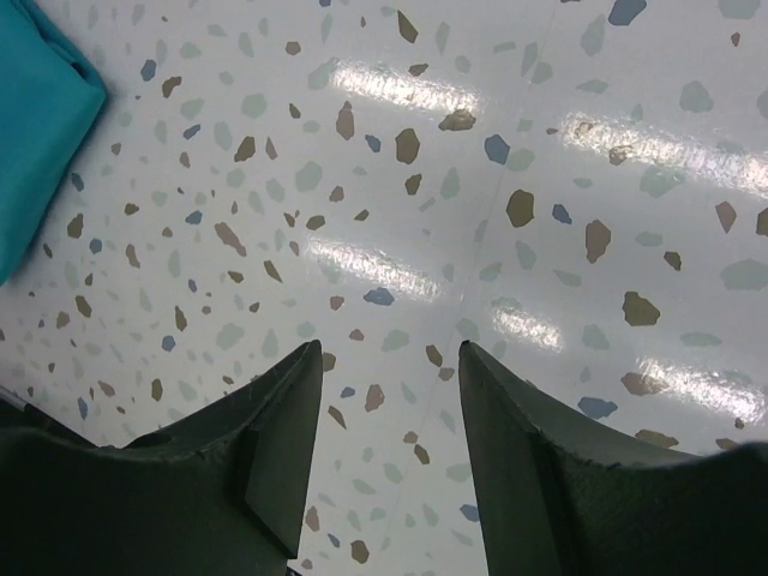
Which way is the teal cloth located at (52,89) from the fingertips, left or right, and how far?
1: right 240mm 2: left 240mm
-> 2
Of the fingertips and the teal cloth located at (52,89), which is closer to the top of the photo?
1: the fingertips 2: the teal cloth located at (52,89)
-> 2
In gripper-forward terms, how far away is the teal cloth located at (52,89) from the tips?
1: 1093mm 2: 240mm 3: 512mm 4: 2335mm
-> 2
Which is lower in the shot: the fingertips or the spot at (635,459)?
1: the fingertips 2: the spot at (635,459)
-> 2
